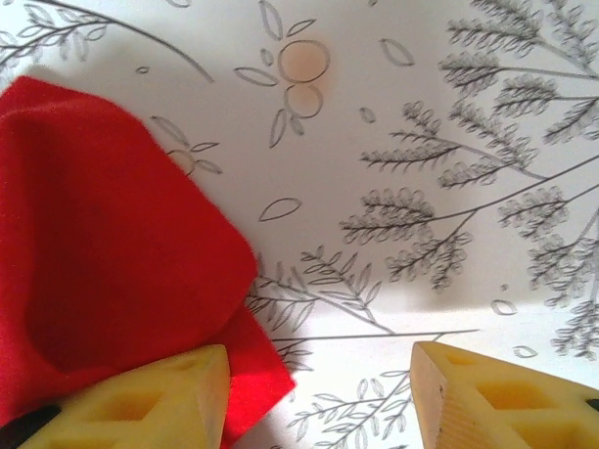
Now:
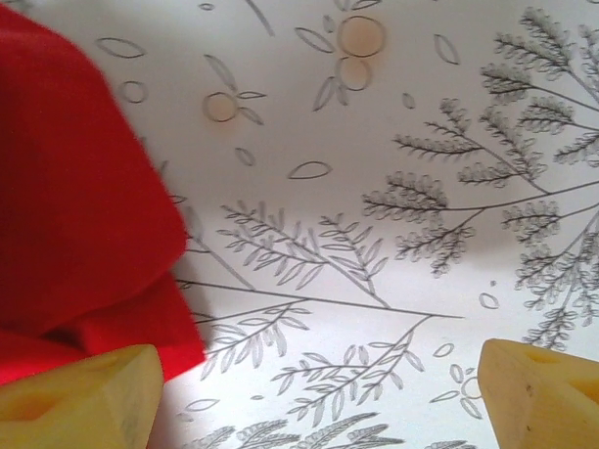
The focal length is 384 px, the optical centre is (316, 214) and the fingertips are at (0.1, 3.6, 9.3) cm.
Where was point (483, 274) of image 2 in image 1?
[490, 279]
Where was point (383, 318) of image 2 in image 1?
[390, 345]
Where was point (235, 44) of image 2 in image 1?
[177, 99]
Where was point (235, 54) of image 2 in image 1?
[179, 109]
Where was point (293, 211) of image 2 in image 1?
[271, 253]
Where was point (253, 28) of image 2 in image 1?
[191, 80]
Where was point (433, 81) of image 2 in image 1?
[389, 89]
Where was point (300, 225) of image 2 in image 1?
[282, 266]
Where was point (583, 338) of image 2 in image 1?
out of view
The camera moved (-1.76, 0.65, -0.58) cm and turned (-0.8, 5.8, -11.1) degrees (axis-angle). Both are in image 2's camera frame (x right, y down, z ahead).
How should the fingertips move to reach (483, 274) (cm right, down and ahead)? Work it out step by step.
Match in image 1: (490, 279)
Lens distortion: small
With the camera's turn undone = (490, 279) rotated by (0.8, -5.8, 11.1) degrees = (431, 299)
Shift in x = 431 - 483 = -52 px
Pixels from centre = 431 - 316 = 115 px
Depth = (focal length * move right - pixels from centre * move ahead) / shift = (384 * (-1.76) - 115 * (-0.58)) / (-52) = (-675.84 - (-66.7)) / (-52) = -609.14 / (-52) = 11.7 cm
Right of the camera = (x - centre x) * depth / focal length = (483 - 316) * 11.7 / 384 = 5.1 cm
Down from the camera = (y - centre y) * depth / focal length = (274 - 214) * 11.7 / 384 = 1.8 cm
Offset = (right, down, depth) - fingertips = (5.1, 1.8, 11.7) - (0.1, 3.6, 9.3) = (5.0, -1.8, 2.4) cm
Between the fingers? no
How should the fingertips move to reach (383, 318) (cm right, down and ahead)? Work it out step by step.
Match in image 1: (390, 345)
Lens distortion: small
With the camera's turn undone = (390, 345) rotated by (0.8, -5.8, 11.1) degrees = (325, 346)
Shift in x = 325 - 383 = -58 px
Pixels from centre = 325 - 316 = 9 px
Depth = (focal length * move right - pixels from centre * move ahead) / shift = (384 * (-1.76) - 9 * (-0.58)) / (-58) = (-675.84 - (-5.22)) / (-58) = -670.62 / (-58) = 11.6 cm
Right of the camera = (x - centre x) * depth / focal length = (383 - 316) * 11.6 / 384 = 2.0 cm
Down from the camera = (y - centre y) * depth / focal length = (318 - 214) * 11.6 / 384 = 3.1 cm
Offset = (right, down, depth) - fingertips = (2.0, 3.1, 11.6) - (0.1, 3.6, 9.3) = (1.9, -0.5, 2.3) cm
Between the fingers? no
